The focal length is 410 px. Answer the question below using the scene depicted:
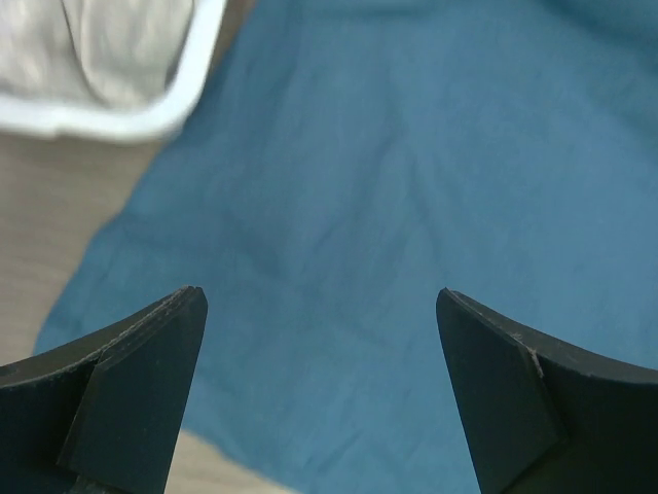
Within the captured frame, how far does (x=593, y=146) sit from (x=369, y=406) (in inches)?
11.05

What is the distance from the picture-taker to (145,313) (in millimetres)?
114

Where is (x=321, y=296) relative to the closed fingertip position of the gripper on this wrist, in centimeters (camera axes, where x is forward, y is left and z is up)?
(14.3, 0.3, -1.6)

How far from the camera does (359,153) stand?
0.312m

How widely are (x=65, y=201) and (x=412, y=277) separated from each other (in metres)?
0.256

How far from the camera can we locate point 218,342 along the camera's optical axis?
0.920ft

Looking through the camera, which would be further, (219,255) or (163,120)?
(219,255)

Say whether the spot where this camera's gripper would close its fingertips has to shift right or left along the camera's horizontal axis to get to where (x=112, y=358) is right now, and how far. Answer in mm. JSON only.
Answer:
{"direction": "left", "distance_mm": 43}

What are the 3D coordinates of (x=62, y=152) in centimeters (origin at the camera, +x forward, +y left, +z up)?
(28.8, 19.3, 6.9)

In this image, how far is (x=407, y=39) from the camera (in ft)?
1.089

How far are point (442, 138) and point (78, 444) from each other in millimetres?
309

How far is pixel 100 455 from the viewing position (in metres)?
0.081

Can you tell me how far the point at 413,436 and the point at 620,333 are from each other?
182 millimetres

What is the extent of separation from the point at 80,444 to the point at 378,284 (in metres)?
0.239

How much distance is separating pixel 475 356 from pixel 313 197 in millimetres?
209

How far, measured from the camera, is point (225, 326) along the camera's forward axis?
28.2 centimetres

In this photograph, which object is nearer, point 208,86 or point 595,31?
point 208,86

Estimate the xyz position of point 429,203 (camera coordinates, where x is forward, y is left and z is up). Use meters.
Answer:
(0.312, -0.077, 0.035)

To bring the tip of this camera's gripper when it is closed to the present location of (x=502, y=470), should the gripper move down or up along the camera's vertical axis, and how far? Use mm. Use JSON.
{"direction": "down", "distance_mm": 36}

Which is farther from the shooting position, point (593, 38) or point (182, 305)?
point (593, 38)

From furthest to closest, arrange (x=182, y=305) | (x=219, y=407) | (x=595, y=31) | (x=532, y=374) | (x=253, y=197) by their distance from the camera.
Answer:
(x=595, y=31) → (x=253, y=197) → (x=219, y=407) → (x=182, y=305) → (x=532, y=374)

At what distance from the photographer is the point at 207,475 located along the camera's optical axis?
0.876ft

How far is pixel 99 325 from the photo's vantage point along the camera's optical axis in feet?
0.898

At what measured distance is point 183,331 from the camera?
0.417 feet

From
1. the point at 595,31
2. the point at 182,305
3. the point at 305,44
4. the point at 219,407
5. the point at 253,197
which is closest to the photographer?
the point at 182,305

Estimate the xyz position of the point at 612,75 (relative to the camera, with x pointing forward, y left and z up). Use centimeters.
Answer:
(34.8, -24.6, 15.1)

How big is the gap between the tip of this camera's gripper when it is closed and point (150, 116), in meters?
0.126
